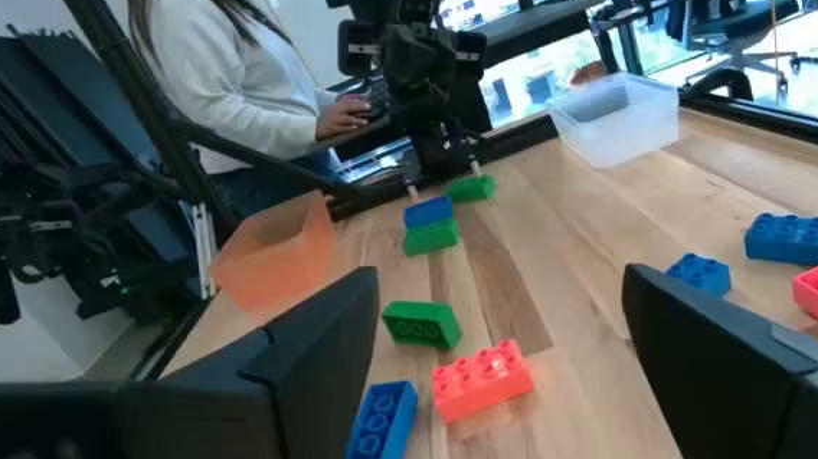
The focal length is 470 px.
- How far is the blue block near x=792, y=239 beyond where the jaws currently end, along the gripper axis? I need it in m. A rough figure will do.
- Approx. 0.20 meters.
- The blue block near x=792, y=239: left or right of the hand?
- Right.
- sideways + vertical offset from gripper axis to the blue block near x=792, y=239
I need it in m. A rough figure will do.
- Right: 0.22 meters; down: 0.08 meters.
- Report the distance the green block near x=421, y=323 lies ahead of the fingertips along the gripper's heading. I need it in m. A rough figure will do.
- Approx. 0.23 meters.
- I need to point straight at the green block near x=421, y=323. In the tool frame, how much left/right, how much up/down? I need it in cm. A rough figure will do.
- Left: 4 centimeters; down: 17 centimeters.
